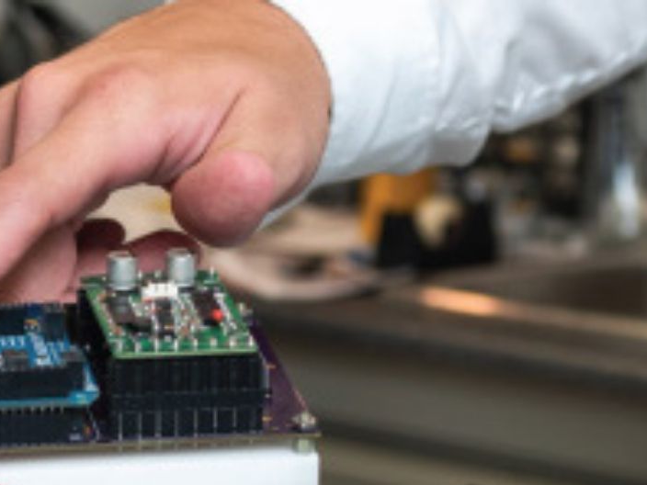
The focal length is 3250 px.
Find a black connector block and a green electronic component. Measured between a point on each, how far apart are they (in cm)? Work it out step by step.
Black connector block: pixel (37, 428), depth ~ 82.5 cm
Green electronic component: pixel (170, 318), depth ~ 84.8 cm
Offset in the image plane ~ 4.5 cm
Depth offset = 84.8 - 82.5 = 2.3 cm
Total distance = sqrt(offset in the image plane**2 + depth offset**2) = sqrt(4.5**2 + 2.3**2) = 5.1 cm
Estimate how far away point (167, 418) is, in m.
0.831
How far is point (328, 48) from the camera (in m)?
0.969
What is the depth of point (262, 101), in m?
0.929
